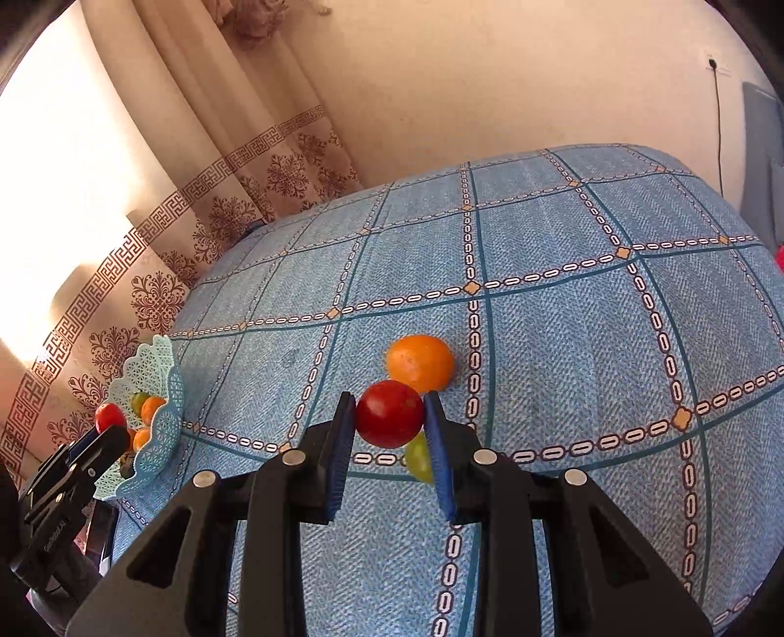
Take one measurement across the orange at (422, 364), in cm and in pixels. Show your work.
Actual span: about 4.1 cm
Endpoints: (386, 364), (453, 364)
Apparent span = 453 - 386 = 67 px
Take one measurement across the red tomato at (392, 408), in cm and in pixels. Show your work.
Actual span: about 2.8 cm
Endpoints: (374, 445), (404, 384)
Apparent span = sqrt((404 - 374)^2 + (445 - 384)^2) = 68 px
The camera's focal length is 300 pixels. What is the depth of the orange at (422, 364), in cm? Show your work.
Depth = focal length * actual span / apparent span = 300 * 4.1 / 67 = 18.4 cm
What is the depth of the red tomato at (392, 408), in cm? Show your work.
Depth = focal length * actual span / apparent span = 300 * 2.8 / 68 = 12.4 cm
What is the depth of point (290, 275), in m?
0.35
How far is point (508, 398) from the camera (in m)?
0.16
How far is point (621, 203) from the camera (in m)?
0.20
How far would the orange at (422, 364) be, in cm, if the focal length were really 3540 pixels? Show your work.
Depth = focal length * actual span / apparent span = 3540 * 4.1 / 67 = 216.6 cm
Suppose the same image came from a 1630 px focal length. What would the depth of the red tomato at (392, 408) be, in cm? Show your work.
Depth = focal length * actual span / apparent span = 1630 * 2.8 / 68 = 67.1 cm
